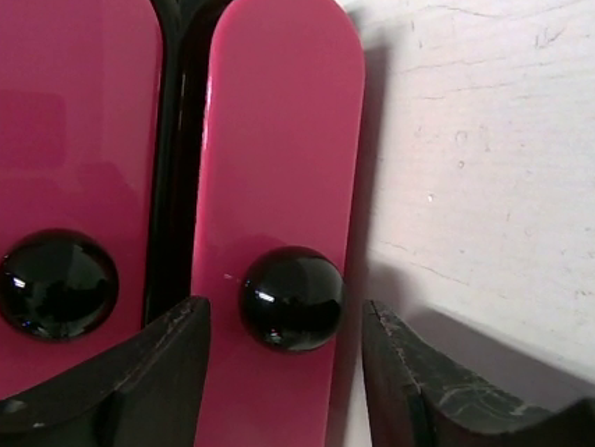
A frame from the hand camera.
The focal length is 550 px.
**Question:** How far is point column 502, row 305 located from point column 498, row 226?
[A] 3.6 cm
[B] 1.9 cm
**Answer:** [B] 1.9 cm

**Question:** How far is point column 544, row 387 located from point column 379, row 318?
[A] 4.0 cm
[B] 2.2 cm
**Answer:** [A] 4.0 cm

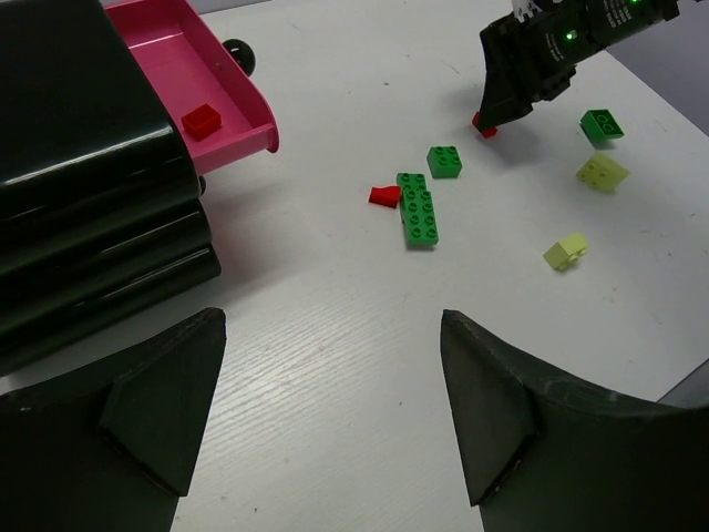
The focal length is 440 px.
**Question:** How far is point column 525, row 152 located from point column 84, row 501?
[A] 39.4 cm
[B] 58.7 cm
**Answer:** [B] 58.7 cm

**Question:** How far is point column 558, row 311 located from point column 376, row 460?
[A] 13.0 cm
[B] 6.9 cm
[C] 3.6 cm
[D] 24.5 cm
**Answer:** [D] 24.5 cm

